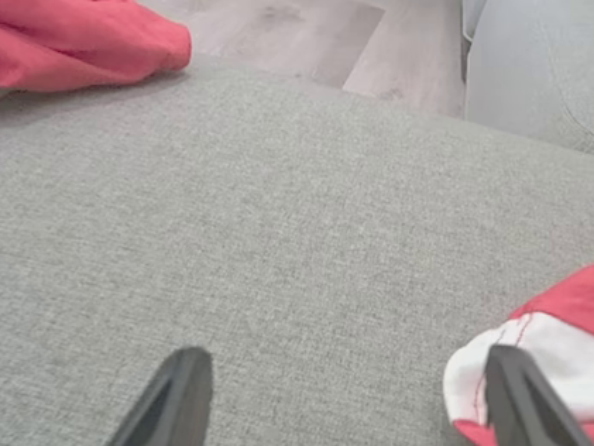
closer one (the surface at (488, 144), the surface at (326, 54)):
the surface at (488, 144)
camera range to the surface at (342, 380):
0.20m
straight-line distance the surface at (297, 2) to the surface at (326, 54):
0.47m
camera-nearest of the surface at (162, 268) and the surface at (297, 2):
the surface at (162, 268)
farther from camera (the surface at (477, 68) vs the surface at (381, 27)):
the surface at (381, 27)
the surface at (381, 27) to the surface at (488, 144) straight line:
1.82m
